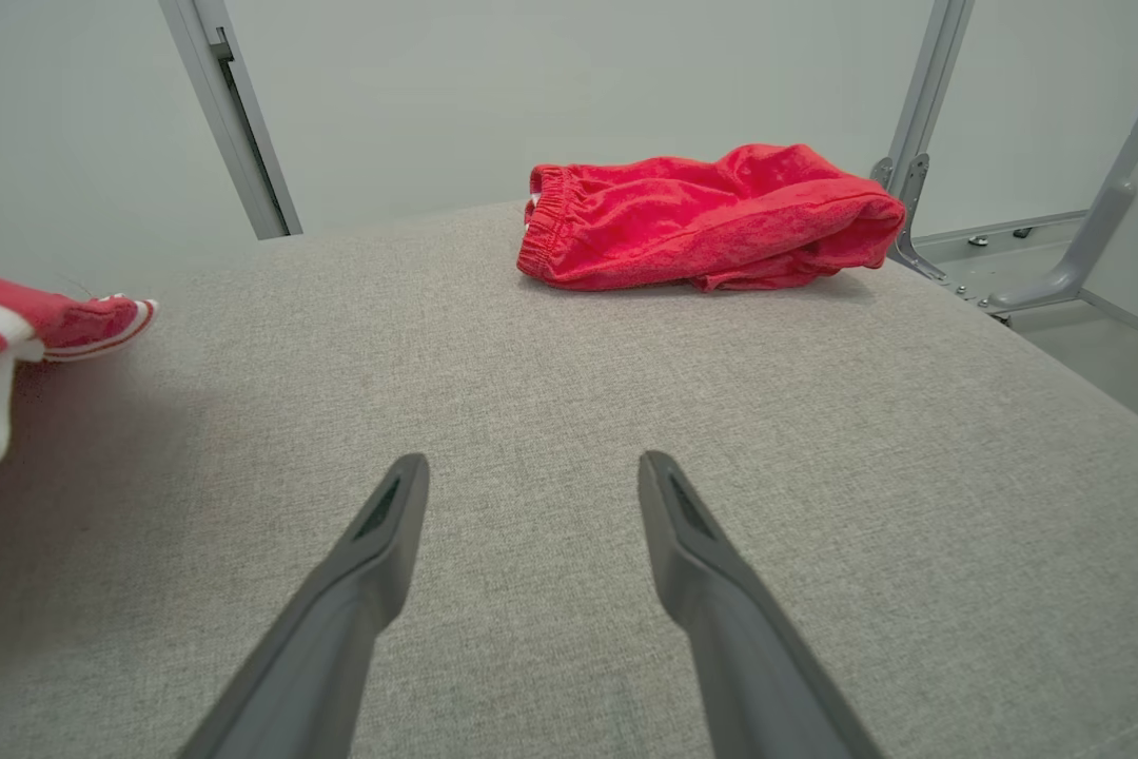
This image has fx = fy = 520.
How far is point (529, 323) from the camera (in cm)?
27.9
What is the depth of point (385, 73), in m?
0.645
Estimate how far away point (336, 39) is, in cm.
61.3
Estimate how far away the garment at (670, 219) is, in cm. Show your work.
Real size ≈ 19.9 cm
Opposite edges: (527, 224), (904, 212)
Size in the image = √((904 - 527)² + (224 - 212)²) = 377 px
Depth = focal length · real size / size in the image = 520 · 19.9 / 377 = 27.4 cm
